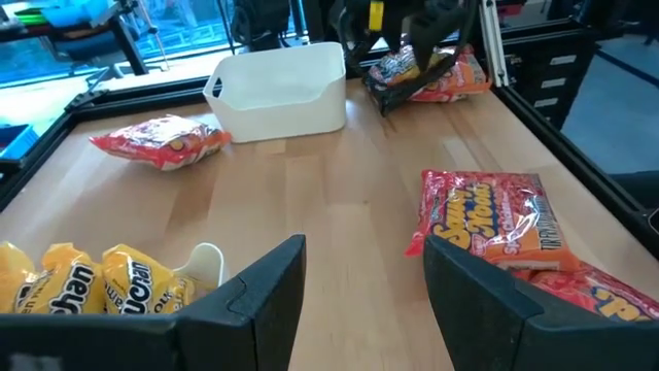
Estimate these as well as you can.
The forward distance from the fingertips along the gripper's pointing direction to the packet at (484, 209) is 17.3cm.
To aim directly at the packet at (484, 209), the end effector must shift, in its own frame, down.
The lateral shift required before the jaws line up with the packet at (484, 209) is 12.3cm right.
